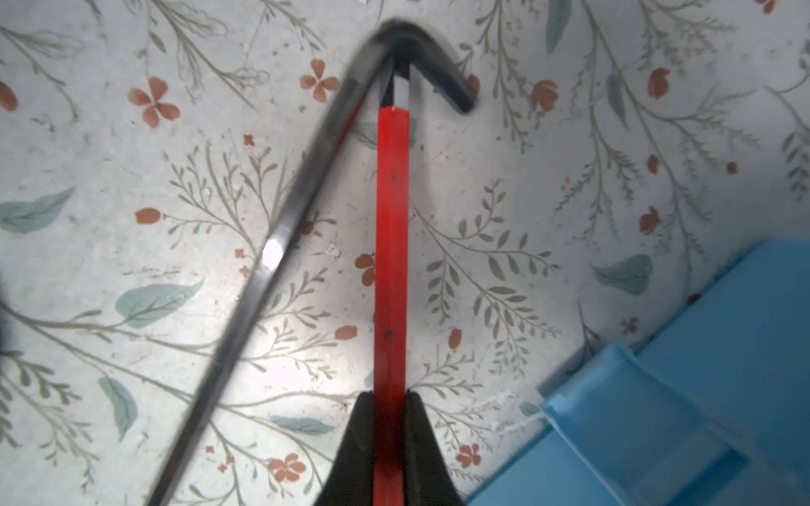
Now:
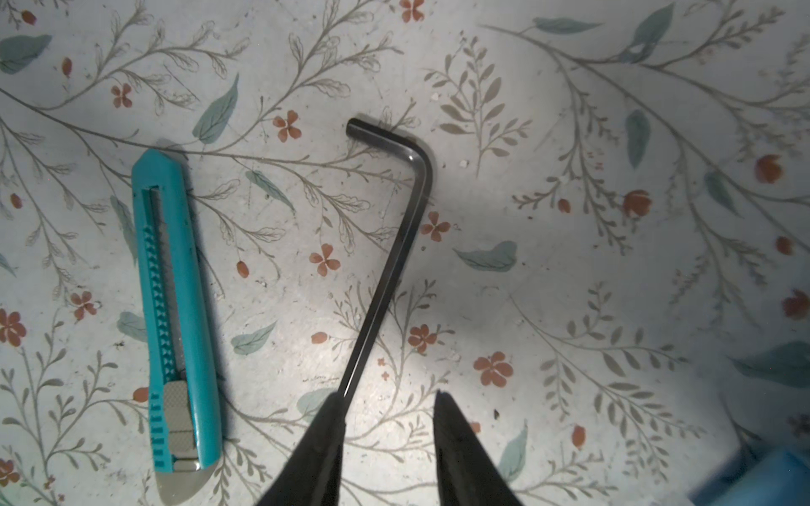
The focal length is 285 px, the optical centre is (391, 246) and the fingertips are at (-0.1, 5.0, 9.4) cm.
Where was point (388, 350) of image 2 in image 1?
[249, 239]
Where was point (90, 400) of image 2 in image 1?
out of view
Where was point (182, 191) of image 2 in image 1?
out of view
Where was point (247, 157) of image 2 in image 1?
out of view
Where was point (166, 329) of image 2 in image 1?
out of view
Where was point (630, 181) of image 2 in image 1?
[543, 68]
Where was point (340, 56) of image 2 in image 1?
out of view
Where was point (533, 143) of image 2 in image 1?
out of view
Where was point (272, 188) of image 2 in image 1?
out of view
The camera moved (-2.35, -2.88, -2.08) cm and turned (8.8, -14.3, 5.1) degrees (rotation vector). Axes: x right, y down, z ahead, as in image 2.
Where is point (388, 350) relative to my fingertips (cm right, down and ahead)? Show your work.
In image 1: (249, 239)
Lens distortion: small, but non-square pixels can throw off triangulation
Estimated depth: about 13.7 cm
Right of the camera: about -0.1 cm
Down from the camera: about 4.7 cm
From the fingertips = (right, down, depth) - fingertips = (-0.1, 4.7, 13.7) - (-0.1, 5.0, 9.4) = (0.0, -0.3, 4.3) cm
Is that point where the fingertips would close? no
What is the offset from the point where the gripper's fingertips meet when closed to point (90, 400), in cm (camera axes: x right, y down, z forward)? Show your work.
In image 1: out of view, so can't triangulate
Estimated depth: about 15.3 cm
Right of the camera: about -16.2 cm
Down from the camera: about 7.8 cm
From the fingertips = (right, down, depth) - fingertips = (-16.2, 7.8, 15.3) - (-0.1, 5.0, 9.4) = (-16.1, 2.8, 5.9) cm
Is that point where the fingertips would close? no
